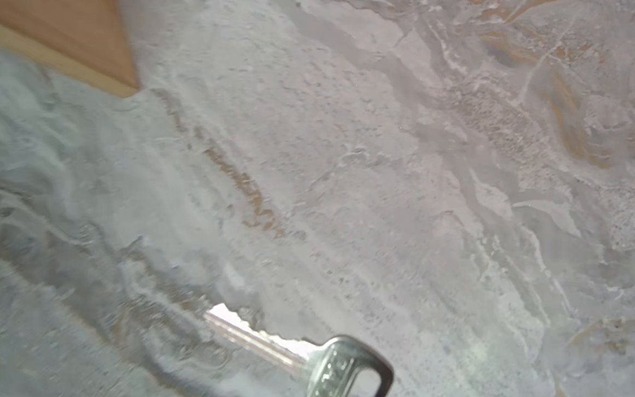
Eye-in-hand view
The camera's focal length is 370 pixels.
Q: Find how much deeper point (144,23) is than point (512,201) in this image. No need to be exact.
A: 65 millimeters
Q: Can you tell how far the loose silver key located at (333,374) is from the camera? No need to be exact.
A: 101 millimeters
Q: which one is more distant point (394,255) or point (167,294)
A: point (167,294)
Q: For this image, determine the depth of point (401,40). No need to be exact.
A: 218 millimeters
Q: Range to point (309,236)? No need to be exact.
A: 225 millimeters
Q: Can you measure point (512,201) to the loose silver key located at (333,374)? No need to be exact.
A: 149 millimeters
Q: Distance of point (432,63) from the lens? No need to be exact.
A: 212 millimeters
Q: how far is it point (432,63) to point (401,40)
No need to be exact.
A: 23 millimeters
